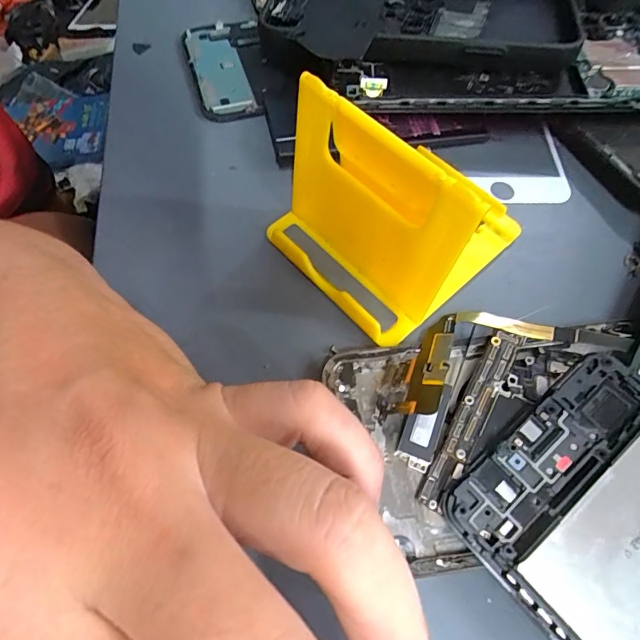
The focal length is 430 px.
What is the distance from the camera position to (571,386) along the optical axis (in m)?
0.13

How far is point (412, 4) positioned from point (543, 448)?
0.21 meters

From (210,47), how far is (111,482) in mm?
232

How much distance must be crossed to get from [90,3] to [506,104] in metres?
1.57

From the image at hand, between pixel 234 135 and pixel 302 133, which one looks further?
pixel 234 135

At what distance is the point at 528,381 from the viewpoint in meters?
0.15

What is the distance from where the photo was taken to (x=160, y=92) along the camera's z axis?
0.22 metres

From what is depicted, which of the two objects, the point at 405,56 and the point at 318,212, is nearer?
the point at 318,212

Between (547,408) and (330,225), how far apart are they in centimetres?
9.8

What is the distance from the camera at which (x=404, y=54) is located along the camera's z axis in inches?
7.73

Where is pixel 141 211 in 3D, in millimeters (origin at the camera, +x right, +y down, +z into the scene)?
(-75, -46, 182)

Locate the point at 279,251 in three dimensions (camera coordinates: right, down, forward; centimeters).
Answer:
(-1.6, -2.8, 17.4)

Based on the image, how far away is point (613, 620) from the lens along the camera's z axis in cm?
11.3

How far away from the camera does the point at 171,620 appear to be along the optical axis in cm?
6.9

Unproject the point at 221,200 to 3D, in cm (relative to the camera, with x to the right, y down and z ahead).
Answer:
(-4.2, -5.1, 18.6)

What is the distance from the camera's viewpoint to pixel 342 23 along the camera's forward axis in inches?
8.25

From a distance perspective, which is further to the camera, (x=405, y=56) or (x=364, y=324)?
(x=405, y=56)

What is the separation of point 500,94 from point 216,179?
0.430ft

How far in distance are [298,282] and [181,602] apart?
11.8 cm

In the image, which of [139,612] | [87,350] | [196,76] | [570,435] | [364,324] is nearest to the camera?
[139,612]

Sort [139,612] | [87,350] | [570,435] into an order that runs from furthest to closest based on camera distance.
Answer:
[570,435] → [87,350] → [139,612]

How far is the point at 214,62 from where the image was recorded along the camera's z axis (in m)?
0.22

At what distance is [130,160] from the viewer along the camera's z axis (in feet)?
0.65
